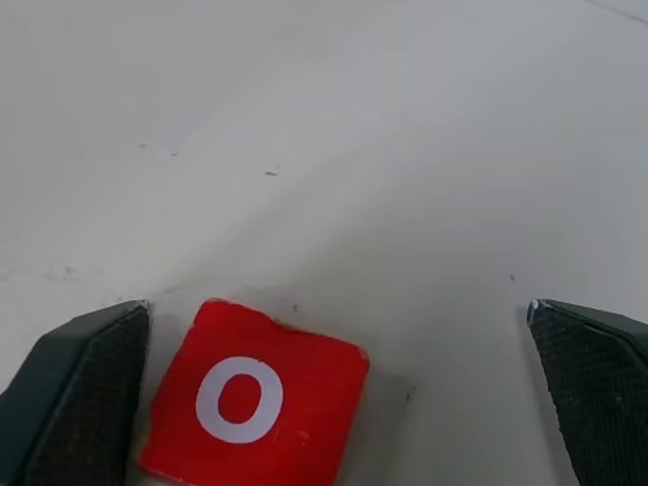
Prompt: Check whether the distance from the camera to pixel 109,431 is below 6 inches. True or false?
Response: True

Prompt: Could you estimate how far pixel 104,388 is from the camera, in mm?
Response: 72 millimeters

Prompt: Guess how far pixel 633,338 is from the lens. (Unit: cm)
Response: 7.7 centimeters

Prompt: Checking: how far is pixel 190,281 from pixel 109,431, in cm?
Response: 3.4 centimeters

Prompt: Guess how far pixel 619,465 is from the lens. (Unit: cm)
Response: 7.5 centimeters

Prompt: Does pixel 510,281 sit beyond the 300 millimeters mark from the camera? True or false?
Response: False

